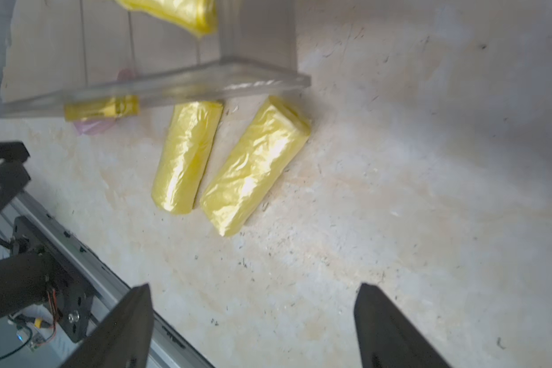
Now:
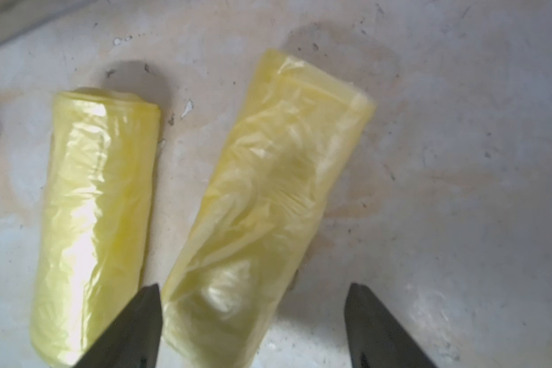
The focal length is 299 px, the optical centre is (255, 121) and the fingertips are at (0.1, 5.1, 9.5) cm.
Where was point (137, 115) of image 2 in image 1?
[211, 108]
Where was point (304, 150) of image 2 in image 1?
[270, 145]
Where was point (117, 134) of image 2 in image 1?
[199, 116]
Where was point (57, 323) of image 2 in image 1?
[163, 190]
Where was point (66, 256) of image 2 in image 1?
[171, 163]
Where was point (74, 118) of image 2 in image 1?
[184, 105]
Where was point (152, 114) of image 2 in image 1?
[218, 109]
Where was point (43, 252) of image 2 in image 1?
[161, 159]
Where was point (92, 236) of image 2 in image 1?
[182, 158]
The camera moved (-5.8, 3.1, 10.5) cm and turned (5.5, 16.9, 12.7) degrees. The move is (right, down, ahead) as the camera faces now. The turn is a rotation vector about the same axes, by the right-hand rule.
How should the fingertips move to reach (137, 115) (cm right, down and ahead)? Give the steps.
Same point in image 1: (211, 108)
Lens distortion: small
With the camera's turn undone = (211, 108) rotated by (-5.5, -16.9, -12.7) degrees = (116, 158)
Shift in y = 158 − 115 = 43 px
Pixels from centre = 158 − 121 = 37 px
Depth = (focal length × move down − pixels from centre × move ahead) ÷ shift = (299 × 3.1 − 37 × 10.5) ÷ 43 = (926.9 − 388.5) ÷ 43 = 538.4 ÷ 43 = 12.5 cm
Right of the camera = (x − centre x) × depth ÷ focal length = (137 − 255) × 12.5 ÷ 299 = -4.9 cm
Down from the camera = (y − centre y) × depth ÷ focal length = (115 − 121) × 12.5 ÷ 299 = -0.3 cm
Offset = (right, down, depth) − fingertips = (-4.9, -0.3, 12.5) − (0.1, 5.1, 9.5) = (-5.0, -5.4, 3.0) cm
Is that point where the fingertips would close? no
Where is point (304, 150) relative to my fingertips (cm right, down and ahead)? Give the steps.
Same point in image 1: (270, 145)
Lens distortion: small
With the camera's turn undone = (270, 145) rotated by (-5.5, -16.9, -12.7) degrees = (189, 181)
Shift in x = 189 − 304 = -115 px
Pixels from centre = 189 − 255 = -66 px
Depth = (focal length × move right − pixels from centre × move ahead) ÷ shift = (299 × (-5.8) − (-66) × 10.5) ÷ (-115) = (-1734.2 − (-693)) ÷ (-115) = -1041.2 ÷ (-115) = 9.1 cm
Right of the camera = (x − centre x) × depth ÷ focal length = (304 − 255) × 9.1 ÷ 299 = 1.5 cm
Down from the camera = (y − centre y) × depth ÷ focal length = (150 − 121) × 9.1 ÷ 299 = 0.9 cm
Offset = (right, down, depth) − fingertips = (1.5, 0.9, 9.1) − (0.1, 5.1, 9.5) = (1.4, -4.2, -0.4) cm
Is that point where the fingertips would close? no
